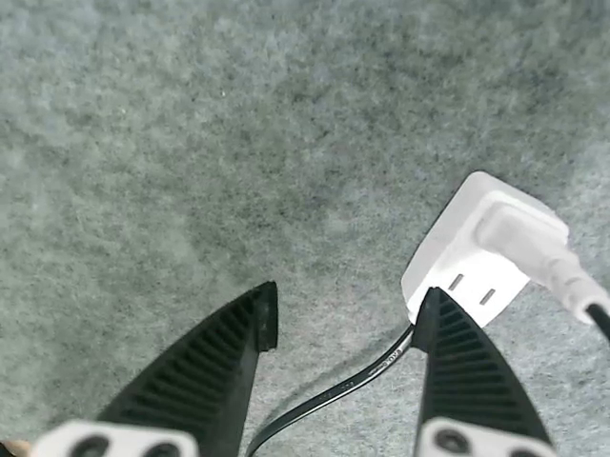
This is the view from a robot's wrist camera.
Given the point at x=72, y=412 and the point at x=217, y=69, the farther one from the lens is the point at x=72, y=412.
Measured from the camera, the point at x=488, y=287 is 13.6 centimeters away.
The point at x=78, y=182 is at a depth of 15.2 centimeters.
